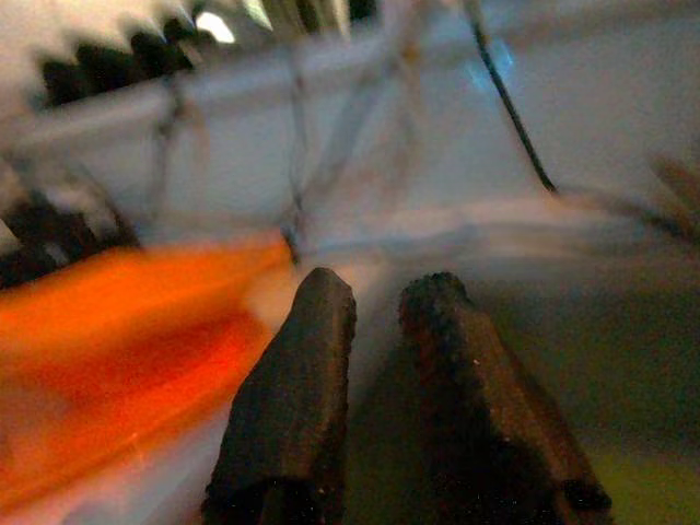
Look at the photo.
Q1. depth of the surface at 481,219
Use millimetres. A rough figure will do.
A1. 445 millimetres

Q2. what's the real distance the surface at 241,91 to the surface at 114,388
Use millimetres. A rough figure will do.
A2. 341 millimetres

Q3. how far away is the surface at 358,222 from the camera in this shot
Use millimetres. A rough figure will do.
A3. 493 millimetres

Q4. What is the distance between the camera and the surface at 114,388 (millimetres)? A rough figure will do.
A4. 265 millimetres

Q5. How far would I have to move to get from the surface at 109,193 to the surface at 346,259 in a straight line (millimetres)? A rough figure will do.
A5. 379 millimetres

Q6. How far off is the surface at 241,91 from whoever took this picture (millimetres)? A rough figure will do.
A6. 482 millimetres

